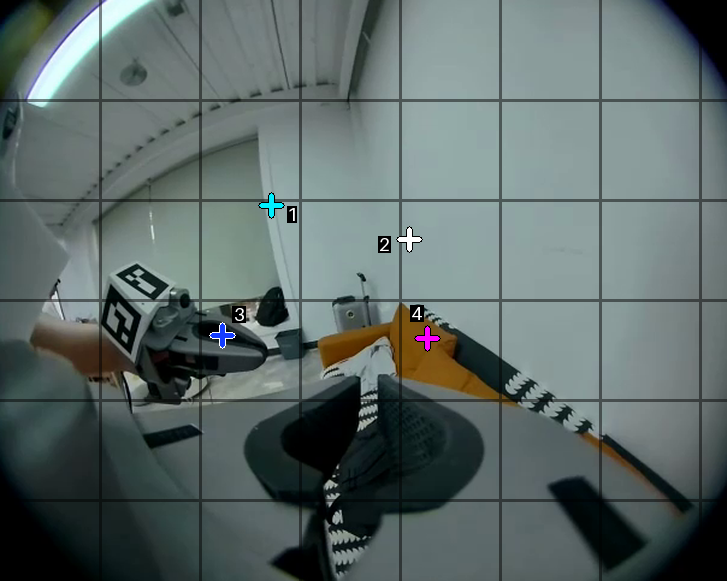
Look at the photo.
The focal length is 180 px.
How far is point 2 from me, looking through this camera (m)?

1.14 m

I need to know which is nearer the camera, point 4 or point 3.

Point 3

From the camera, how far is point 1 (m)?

1.75 m

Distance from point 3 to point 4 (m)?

0.72 m

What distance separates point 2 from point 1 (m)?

1.56 m

